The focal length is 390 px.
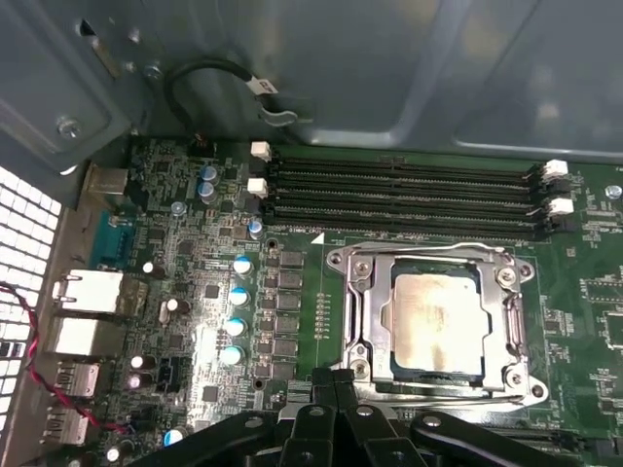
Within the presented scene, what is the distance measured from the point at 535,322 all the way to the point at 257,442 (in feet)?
0.483

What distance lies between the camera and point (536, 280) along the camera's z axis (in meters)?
0.189

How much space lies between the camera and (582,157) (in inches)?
8.07

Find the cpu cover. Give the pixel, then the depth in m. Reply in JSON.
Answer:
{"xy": [365, 293], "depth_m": 0.181}

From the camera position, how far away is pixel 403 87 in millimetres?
168

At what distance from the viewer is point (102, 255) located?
0.181 metres

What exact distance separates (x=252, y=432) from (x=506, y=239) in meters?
0.157

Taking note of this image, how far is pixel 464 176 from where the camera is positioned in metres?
0.201

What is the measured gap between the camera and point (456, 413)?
0.555ft

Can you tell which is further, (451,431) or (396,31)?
(396,31)

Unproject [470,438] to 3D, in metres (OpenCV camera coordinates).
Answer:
(0.042, 0.052, 0.100)

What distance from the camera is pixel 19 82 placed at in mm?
113

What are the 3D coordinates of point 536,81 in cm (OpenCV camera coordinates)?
(9.3, -6.4, 15.5)

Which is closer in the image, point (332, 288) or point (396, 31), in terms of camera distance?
point (396, 31)

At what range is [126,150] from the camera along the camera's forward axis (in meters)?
0.204

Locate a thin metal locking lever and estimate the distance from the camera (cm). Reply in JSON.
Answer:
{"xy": [459, 401], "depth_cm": 17.0}

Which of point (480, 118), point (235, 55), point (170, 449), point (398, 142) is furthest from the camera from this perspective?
point (398, 142)

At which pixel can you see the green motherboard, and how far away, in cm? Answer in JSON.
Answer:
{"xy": [293, 322], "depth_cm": 17.6}

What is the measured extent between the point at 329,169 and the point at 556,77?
10.5 cm

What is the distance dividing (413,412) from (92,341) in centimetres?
13.8
